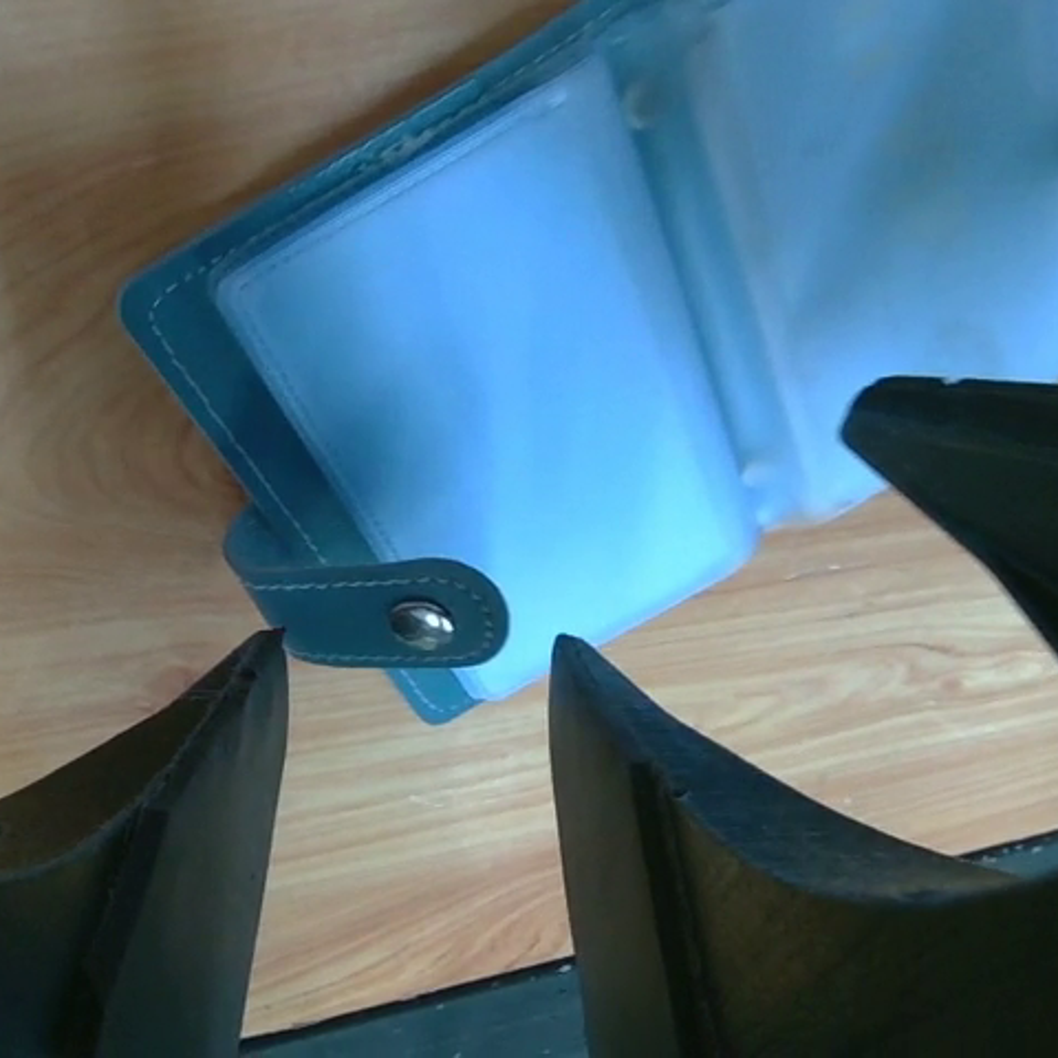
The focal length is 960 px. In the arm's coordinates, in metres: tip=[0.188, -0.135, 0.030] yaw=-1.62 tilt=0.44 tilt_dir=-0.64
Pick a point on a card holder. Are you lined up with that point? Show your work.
Card holder: pixel (514, 351)
Going straight down, the gripper lands at: (416, 650)
Gap right in the image ≈ 0.018 m
Gap up in the image ≈ 0.044 m
Image right, in the arm's axes = (cos(yaw), sin(yaw)) = (cos(-1.62), sin(-1.62)) = (-0.049, -0.999)
Image up, in the arm's axes = (-sin(yaw), cos(yaw)) = (0.999, -0.049)
Move = gap right × image right + gap up × image up = 0.018 × (-0.049, -0.999) + 0.044 × (0.999, -0.049) = (0.043, -0.020) m
New position = tip + move = (0.188, -0.135) + (0.043, -0.020) = (0.231, -0.155) m
Distance to move = √(0.043² + (-0.020)²) = 0.047 m
Lined up (within 0.02 m)? 0.047 ≥ 0.02, so no
